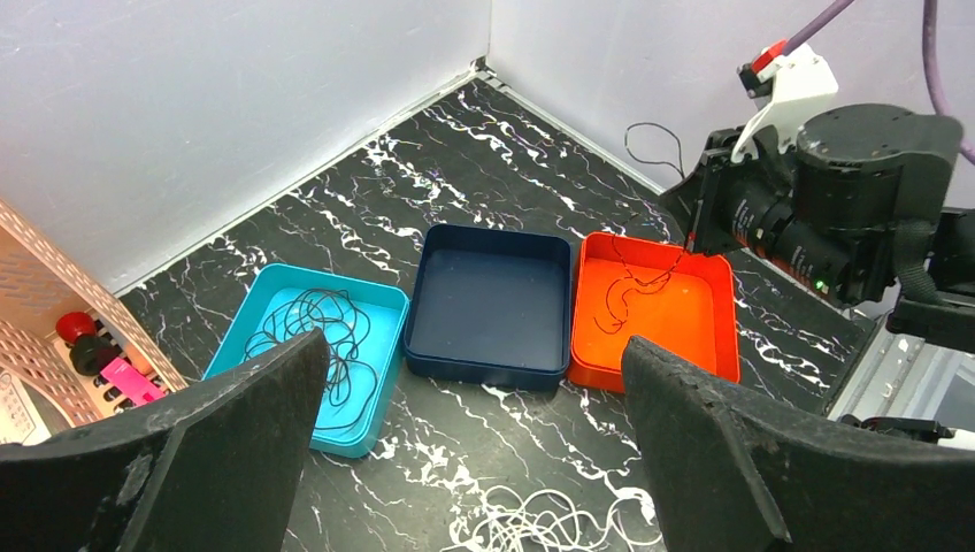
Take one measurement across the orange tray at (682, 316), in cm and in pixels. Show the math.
Real size: about 18.7 cm
Opposite edges: (575, 309), (735, 323)
Size in pixels = sqrt((735 - 575)^2 + (323 - 309)^2) = 161 px
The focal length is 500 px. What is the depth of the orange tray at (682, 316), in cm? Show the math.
Depth = focal length * real size / size in pixels = 500 * 18.7 / 161 = 58.1 cm
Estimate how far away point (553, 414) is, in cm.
56.2
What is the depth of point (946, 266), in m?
0.275
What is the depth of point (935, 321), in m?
0.271
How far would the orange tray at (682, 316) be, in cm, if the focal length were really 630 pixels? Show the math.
Depth = focal length * real size / size in pixels = 630 * 18.7 / 161 = 73.2 cm
